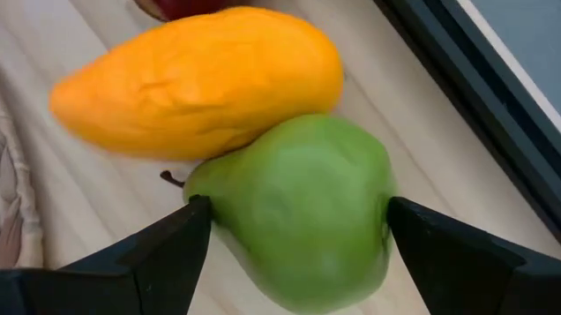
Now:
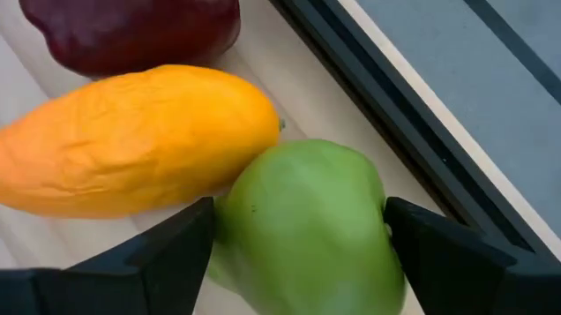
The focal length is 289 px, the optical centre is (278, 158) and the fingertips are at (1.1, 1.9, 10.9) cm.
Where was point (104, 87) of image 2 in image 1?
[180, 28]
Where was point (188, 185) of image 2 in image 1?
[256, 130]
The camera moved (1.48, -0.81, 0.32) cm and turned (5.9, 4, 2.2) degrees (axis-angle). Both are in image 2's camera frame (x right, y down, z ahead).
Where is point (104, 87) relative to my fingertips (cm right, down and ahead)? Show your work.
In image 1: (180, 28)
Lens distortion: small
Corrected for the turn = (180, 28) rotated by (-5.9, -4, -2.2) degrees = (157, 64)
Shift in x = 157 - 104 = 53 px
Pixels from centre = 157 - 278 = -121 px
Depth = (focal length · move right - pixels from centre · move ahead) / shift = (289 · 1.48 - (-121) · 0.32) / 53 = (427.72 - (-38.72)) / 53 = 466.44 / 53 = 8.8 cm
Right of the camera = (x - centre x) · depth / focal length = (104 - 278) · 8.8 / 289 = -5.3 cm
Down from the camera = (y - centre y) · depth / focal length = (87 - 158) · 8.8 / 289 = -2.2 cm
Offset = (right, down, depth) - fingertips = (-5.3, -2.2, 8.8) - (1.1, 1.9, 10.9) = (-6.4, -4.1, -2.1) cm
Between the fingers? no
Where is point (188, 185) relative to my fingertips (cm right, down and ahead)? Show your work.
In image 1: (256, 130)
Lens distortion: small
Corrected for the turn = (256, 130) rotated by (-5.9, -4, -2.2) degrees = (235, 161)
Shift in x = 235 - 188 = 47 px
Pixels from centre = 235 - 278 = -43 px
Depth = (focal length · move right - pixels from centre · move ahead) / shift = (289 · 1.48 - (-43) · 0.32) / 47 = (427.72 - (-13.76)) / 47 = 441.48 / 47 = 9.4 cm
Right of the camera = (x - centre x) · depth / focal length = (188 - 278) · 9.4 / 289 = -2.9 cm
Down from the camera = (y - centre y) · depth / focal length = (185 - 158) · 9.4 / 289 = 0.9 cm
Offset = (right, down, depth) - fingertips = (-2.9, 0.9, 9.4) - (1.1, 1.9, 10.9) = (-4.0, -1.0, -1.5) cm
Between the fingers? maybe
